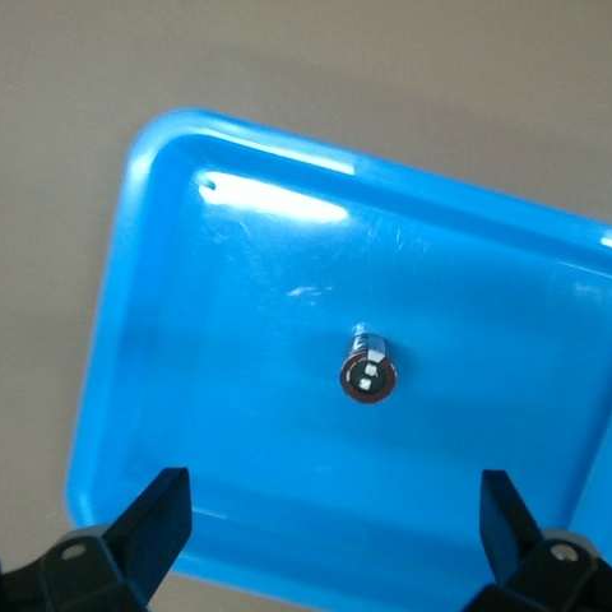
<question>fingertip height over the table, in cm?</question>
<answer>about 14.2 centimetres</answer>
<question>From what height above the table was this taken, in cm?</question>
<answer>about 29.4 centimetres</answer>
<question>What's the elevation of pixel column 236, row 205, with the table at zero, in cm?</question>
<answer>about 0.0 centimetres</answer>
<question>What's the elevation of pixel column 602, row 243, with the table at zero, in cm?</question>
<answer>about 3.0 centimetres</answer>
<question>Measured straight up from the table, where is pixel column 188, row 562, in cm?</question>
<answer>about 2.8 centimetres</answer>
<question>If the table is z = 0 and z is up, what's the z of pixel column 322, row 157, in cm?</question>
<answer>about 2.9 centimetres</answer>
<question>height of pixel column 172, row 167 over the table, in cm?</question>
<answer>about 1.5 centimetres</answer>
